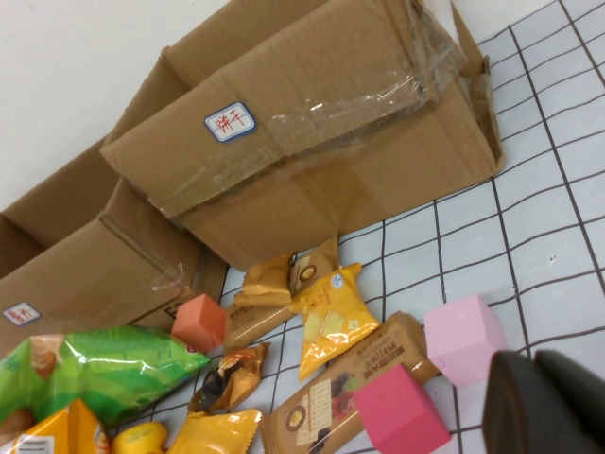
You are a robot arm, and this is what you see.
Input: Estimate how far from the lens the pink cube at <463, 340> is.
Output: 33.0 centimetres
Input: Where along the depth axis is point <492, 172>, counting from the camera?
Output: 44.9 centimetres
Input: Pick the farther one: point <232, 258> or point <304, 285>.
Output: point <232, 258>
